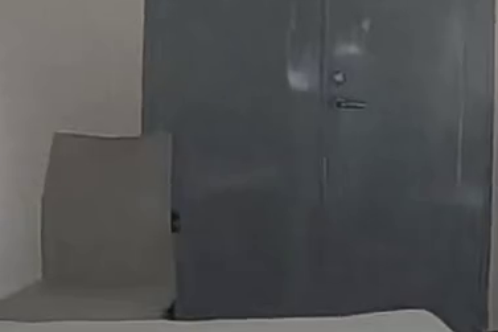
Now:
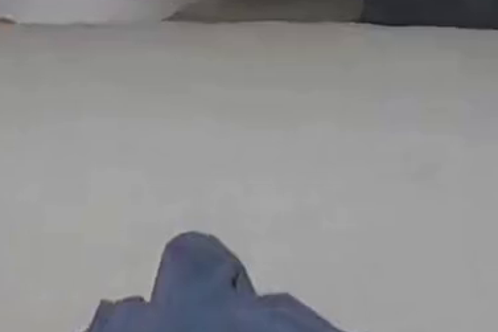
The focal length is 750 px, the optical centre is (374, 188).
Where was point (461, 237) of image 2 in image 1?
out of view
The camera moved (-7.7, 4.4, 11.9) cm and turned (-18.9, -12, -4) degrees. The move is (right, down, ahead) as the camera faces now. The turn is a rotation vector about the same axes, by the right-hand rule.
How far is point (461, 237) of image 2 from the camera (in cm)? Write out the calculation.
Same point in image 1: out of view, so can't triangulate
Depth ≈ 57.2 cm
